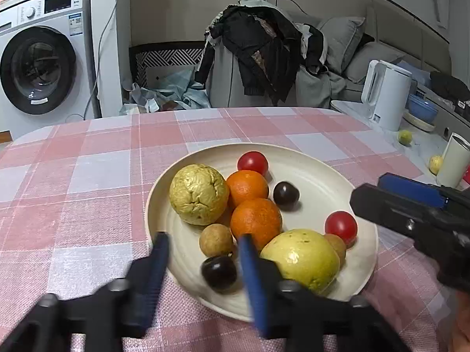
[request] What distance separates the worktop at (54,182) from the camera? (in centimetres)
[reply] 24.3
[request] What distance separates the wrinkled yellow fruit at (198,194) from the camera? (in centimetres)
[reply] 17.3
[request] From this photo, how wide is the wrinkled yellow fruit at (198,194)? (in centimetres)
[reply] 4.6
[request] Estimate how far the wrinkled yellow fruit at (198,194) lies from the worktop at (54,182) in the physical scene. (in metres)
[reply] 0.184
